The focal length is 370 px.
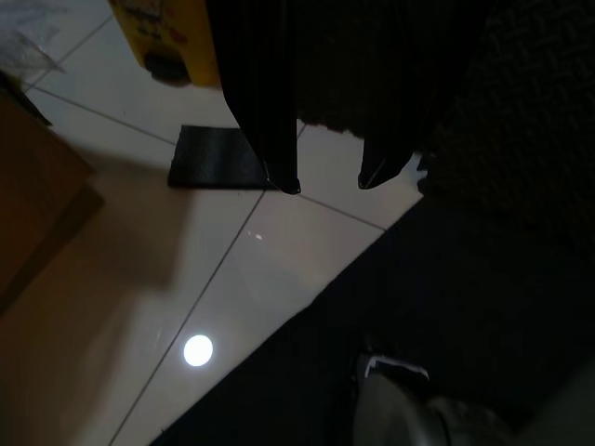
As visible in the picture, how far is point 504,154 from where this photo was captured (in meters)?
0.575

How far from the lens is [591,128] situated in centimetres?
48.4

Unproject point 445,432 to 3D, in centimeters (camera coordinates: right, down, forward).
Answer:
(9.8, 13.6, 24.0)

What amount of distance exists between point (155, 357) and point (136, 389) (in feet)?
0.166

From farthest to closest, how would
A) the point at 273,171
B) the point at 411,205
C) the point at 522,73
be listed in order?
the point at 411,205
the point at 522,73
the point at 273,171

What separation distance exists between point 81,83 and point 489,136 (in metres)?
0.826

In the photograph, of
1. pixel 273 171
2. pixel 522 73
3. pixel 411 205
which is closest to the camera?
pixel 273 171

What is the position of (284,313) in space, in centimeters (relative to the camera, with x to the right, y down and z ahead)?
(-2.1, 13.7, 58.3)

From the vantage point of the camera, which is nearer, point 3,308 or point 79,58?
point 3,308

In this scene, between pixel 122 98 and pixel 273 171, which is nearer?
pixel 273 171

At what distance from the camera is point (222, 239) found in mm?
635

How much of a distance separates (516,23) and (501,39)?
0.023 metres

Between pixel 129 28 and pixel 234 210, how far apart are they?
1.465ft

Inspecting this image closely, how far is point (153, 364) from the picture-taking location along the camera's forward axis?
54.8 centimetres

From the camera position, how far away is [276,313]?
0.583m

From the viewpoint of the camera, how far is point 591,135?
490 mm

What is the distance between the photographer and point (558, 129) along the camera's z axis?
1.644ft

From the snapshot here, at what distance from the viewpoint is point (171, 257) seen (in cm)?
61.8

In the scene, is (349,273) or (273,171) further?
(349,273)

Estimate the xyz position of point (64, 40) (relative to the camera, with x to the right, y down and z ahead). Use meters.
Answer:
(-0.544, -0.436, 0.852)

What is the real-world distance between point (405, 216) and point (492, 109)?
0.697ft

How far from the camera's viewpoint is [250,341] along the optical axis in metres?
0.565

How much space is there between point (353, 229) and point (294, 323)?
0.192 m
